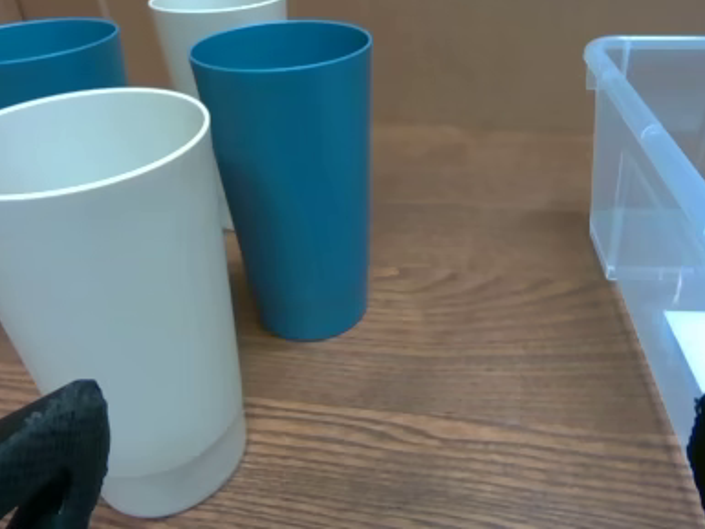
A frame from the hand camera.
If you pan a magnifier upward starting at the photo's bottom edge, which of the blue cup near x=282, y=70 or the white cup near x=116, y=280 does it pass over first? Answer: The white cup
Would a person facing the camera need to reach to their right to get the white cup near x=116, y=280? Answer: Yes
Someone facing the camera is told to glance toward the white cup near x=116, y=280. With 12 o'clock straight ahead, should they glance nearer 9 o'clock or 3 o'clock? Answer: 3 o'clock
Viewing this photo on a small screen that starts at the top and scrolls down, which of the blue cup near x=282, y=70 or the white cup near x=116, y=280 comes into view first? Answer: The blue cup
